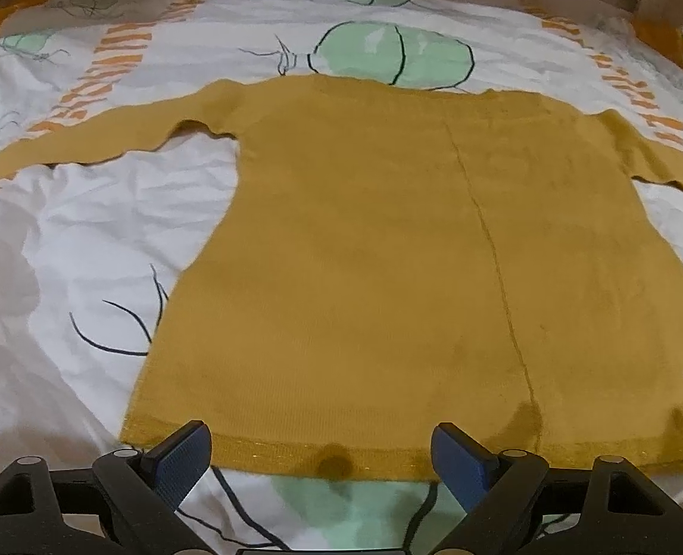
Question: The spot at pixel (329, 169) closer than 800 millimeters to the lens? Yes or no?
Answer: Yes.

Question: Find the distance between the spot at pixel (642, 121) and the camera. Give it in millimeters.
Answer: 514 millimeters.

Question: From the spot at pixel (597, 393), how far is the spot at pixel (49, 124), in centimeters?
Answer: 60.9 centimeters.

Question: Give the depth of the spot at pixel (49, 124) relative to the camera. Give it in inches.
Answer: 17.3 inches.

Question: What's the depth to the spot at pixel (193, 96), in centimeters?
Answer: 46.3 centimeters.

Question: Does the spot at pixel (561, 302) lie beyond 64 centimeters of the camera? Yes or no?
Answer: No.

